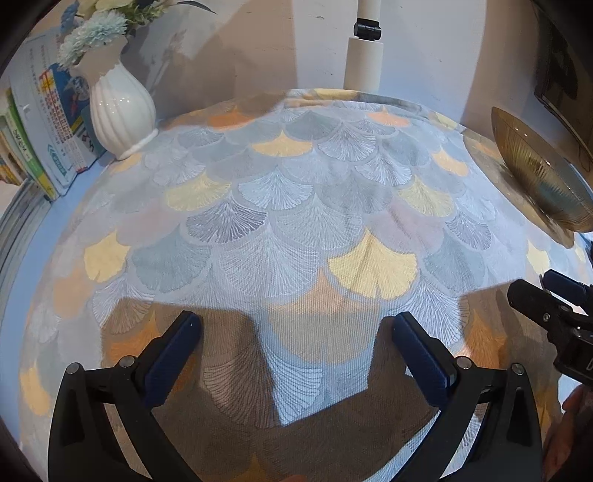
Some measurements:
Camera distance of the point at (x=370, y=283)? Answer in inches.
4.7
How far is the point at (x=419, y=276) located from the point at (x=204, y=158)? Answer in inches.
8.0
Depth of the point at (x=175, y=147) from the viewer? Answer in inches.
8.3
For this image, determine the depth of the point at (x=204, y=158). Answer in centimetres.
19.4
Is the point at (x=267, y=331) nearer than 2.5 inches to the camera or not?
No
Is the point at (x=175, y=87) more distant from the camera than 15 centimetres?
Yes
